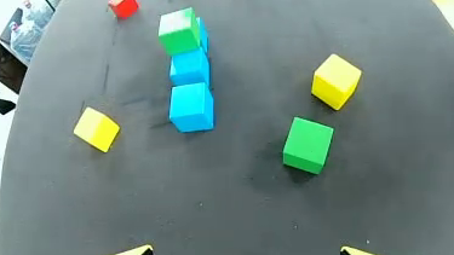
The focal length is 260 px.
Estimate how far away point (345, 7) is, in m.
0.25
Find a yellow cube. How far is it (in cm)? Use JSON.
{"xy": [337, 79], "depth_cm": 18.8}
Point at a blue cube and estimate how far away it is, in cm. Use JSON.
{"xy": [191, 106], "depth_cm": 19.8}
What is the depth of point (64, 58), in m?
0.30
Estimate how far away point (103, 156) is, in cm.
23.0
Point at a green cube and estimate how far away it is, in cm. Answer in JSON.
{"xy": [308, 145], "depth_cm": 17.5}
